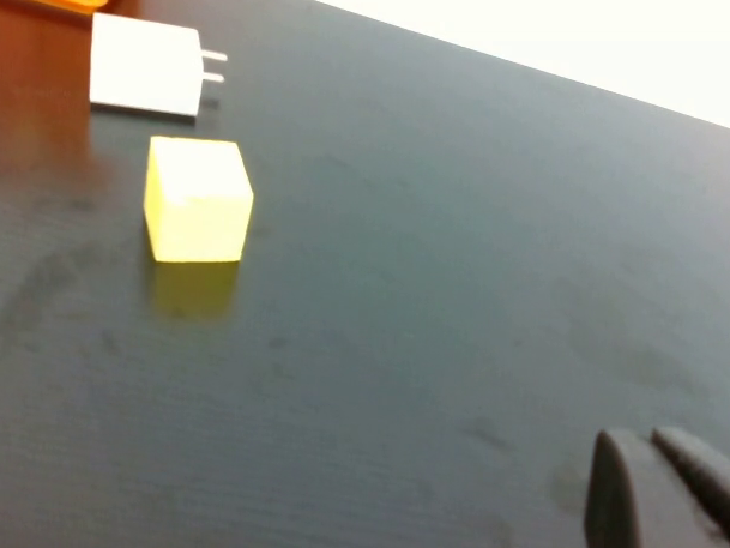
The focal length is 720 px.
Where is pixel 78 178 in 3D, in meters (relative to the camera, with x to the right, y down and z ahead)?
(-0.125, -0.042, 0.318)

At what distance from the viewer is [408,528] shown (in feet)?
0.783

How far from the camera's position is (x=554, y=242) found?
15.50 inches

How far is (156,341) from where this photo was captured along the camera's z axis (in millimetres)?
265

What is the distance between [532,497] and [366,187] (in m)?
0.181

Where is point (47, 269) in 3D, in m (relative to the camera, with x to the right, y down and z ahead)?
(-0.120, -0.002, 0.274)

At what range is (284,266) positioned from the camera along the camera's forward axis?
0.315 meters

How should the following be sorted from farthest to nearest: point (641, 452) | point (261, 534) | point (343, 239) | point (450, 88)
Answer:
point (450, 88), point (343, 239), point (261, 534), point (641, 452)

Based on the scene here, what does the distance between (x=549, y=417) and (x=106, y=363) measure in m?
0.172

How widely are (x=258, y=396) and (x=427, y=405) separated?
0.217ft

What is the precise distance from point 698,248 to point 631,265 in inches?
2.45

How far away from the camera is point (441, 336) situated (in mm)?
312

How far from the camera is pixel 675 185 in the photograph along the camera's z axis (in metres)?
0.487

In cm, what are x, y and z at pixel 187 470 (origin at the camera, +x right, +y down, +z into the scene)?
(-5.6, 6.2, 23.0)

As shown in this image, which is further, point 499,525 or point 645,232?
point 645,232

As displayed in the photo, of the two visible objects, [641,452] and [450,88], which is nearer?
[641,452]

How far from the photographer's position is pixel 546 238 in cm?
39.4

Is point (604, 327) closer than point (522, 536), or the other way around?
point (522, 536)

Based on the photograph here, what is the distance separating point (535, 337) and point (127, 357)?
6.96 inches

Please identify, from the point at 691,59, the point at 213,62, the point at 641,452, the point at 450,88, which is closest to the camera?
the point at 641,452

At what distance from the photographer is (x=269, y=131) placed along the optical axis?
393 millimetres

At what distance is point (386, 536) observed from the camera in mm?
234

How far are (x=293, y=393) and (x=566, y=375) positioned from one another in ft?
0.408
